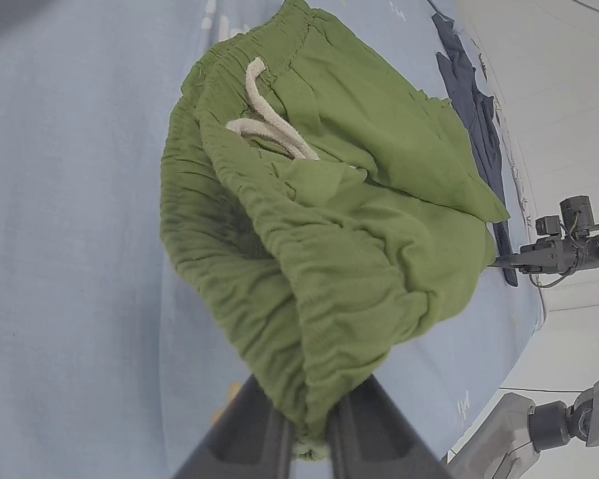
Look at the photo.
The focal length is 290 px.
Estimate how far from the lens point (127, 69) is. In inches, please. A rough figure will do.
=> 5 inches
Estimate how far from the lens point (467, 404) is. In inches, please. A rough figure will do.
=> 13 inches
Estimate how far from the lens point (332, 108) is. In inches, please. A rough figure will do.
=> 7 inches
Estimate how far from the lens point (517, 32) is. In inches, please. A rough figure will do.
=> 31 inches
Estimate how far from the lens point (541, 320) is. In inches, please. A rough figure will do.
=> 28 inches
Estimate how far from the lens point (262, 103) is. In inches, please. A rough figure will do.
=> 6 inches
